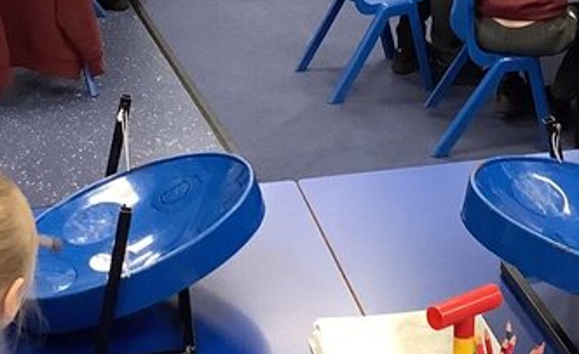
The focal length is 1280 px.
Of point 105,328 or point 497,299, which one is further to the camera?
point 105,328

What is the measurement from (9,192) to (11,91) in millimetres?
3254

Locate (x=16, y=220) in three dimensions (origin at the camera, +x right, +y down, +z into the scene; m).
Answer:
(-0.31, 0.05, 1.50)

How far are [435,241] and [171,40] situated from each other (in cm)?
329

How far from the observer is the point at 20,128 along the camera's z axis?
4.36 meters

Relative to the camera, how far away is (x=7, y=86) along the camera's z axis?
4655 mm

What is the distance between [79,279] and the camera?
70.6 inches

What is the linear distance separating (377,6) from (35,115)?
48.4 inches

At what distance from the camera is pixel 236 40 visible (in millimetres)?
5184

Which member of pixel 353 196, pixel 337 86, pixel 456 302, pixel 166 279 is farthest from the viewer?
pixel 337 86

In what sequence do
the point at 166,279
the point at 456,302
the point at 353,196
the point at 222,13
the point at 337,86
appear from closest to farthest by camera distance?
1. the point at 456,302
2. the point at 166,279
3. the point at 353,196
4. the point at 337,86
5. the point at 222,13

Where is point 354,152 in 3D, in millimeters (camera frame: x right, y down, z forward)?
(212, -79, 4144)

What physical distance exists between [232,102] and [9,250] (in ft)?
10.2

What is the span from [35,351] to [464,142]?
8.47 feet

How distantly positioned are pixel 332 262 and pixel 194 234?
0.27 m

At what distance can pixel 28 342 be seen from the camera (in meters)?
1.82

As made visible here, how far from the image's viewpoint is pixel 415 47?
184 inches

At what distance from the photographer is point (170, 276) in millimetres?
1696

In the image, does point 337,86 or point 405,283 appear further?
point 337,86

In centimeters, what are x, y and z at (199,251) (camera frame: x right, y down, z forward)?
(-12, 10, 169)

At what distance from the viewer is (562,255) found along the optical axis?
155cm

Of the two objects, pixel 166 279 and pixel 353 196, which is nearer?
pixel 166 279

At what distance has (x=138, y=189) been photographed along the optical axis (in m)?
2.02
